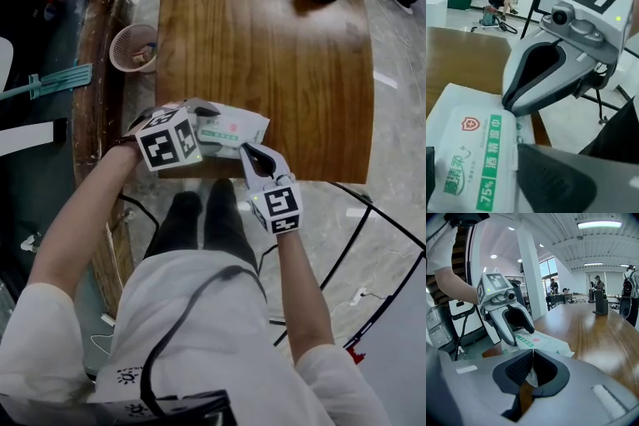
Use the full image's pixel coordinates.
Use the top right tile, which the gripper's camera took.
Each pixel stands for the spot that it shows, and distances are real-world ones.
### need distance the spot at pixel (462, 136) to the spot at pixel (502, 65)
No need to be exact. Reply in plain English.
Measured point to point, the spot at pixel (462, 136) and the spot at pixel (502, 65) are 25 cm apart.

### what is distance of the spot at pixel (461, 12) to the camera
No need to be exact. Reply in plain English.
The spot at pixel (461, 12) is at a depth of 302 cm.

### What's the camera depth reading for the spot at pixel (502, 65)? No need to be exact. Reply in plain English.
Relative to the camera, the spot at pixel (502, 65) sits at a depth of 32 cm.

